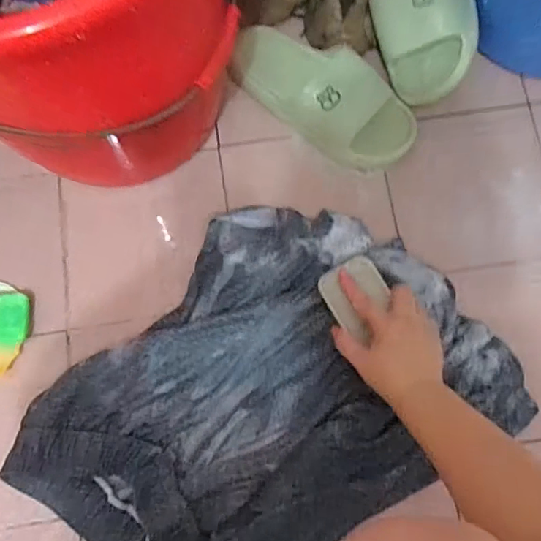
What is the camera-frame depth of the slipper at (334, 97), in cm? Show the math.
Edge pixels: (245, 29), (404, 154)
Actual span across the view ≈ 25.1 cm
Apparent span = √((404 − 245)² + (154 − 29)²) = 202 px
Focal length ≈ 480 px
Depth = focal length × actual span / apparent span = 480 × 25.1 / 202 = 59.6 cm
